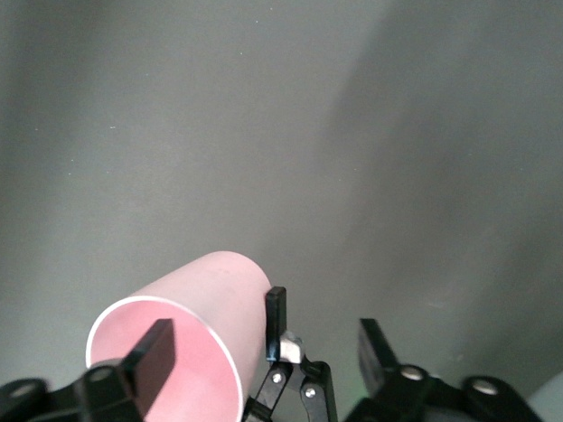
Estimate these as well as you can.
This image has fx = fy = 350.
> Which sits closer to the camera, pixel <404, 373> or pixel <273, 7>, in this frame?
pixel <404, 373>
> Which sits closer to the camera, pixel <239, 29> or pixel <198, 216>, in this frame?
pixel <239, 29>
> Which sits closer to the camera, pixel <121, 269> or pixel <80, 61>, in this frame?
pixel <80, 61>
